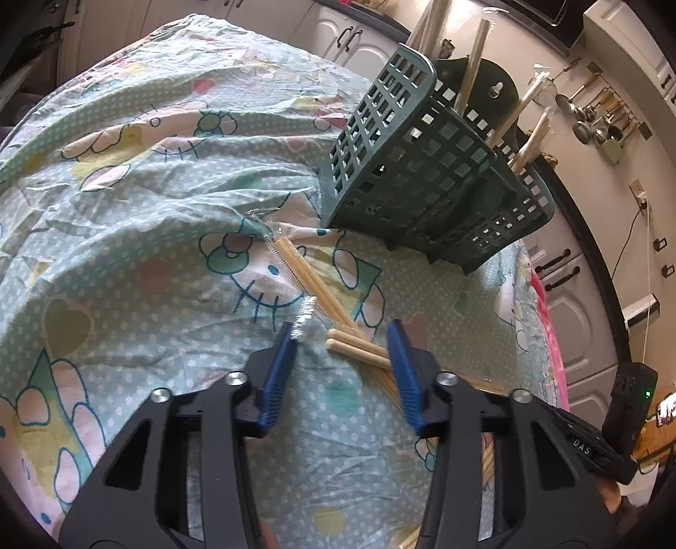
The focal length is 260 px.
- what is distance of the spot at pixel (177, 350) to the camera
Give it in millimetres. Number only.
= 89
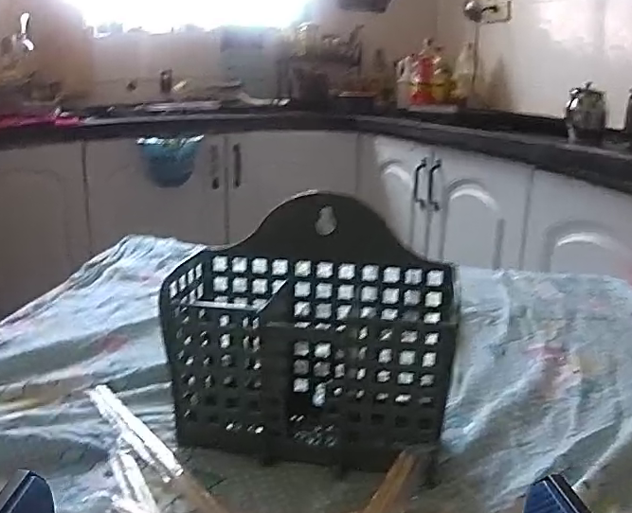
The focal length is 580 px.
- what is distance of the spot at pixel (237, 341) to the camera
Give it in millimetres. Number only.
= 338
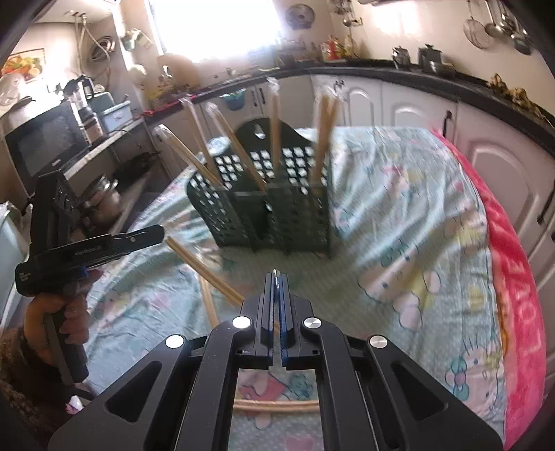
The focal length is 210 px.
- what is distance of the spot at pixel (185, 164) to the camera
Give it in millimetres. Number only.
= 1502
